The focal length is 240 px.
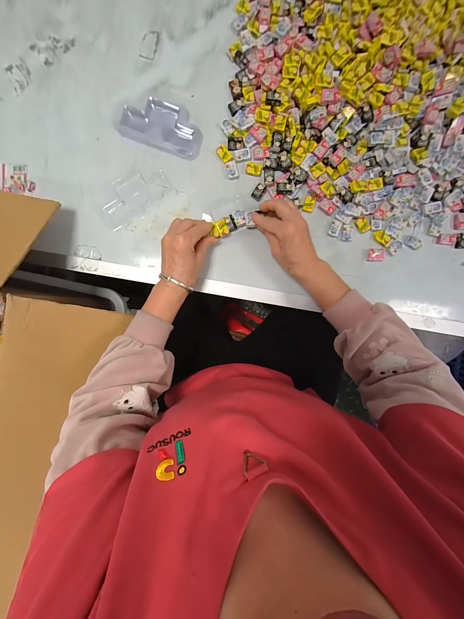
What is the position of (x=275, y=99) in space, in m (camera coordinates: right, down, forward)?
(0.067, -0.329, 0.389)

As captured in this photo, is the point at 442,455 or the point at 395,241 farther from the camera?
the point at 395,241

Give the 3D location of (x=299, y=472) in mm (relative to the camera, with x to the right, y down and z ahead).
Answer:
(60, 148, 210)

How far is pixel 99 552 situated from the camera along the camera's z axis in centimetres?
15.4

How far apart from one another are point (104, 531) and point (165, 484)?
0.049m

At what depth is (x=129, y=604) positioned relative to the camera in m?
0.130

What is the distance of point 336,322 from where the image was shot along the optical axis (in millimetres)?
363

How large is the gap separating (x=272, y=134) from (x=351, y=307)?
11.96 inches

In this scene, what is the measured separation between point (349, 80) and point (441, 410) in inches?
18.76

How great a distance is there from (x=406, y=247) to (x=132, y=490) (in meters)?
0.513

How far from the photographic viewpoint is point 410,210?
416 millimetres

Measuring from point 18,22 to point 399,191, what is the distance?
688mm

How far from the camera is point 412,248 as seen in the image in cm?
41.8

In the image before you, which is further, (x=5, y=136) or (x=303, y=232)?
(x=5, y=136)

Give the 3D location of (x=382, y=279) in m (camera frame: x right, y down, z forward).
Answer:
(0.265, -0.050, 0.432)

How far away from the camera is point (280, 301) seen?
16.59 inches

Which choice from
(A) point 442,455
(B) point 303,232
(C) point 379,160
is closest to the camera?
(A) point 442,455

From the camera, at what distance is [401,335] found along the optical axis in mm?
325

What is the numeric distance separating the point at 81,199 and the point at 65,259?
0.106 m

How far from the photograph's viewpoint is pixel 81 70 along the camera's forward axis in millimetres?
403

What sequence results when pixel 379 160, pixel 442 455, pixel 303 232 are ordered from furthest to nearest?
pixel 379 160, pixel 303 232, pixel 442 455

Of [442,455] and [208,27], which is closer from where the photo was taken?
[442,455]

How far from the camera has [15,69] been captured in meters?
0.399
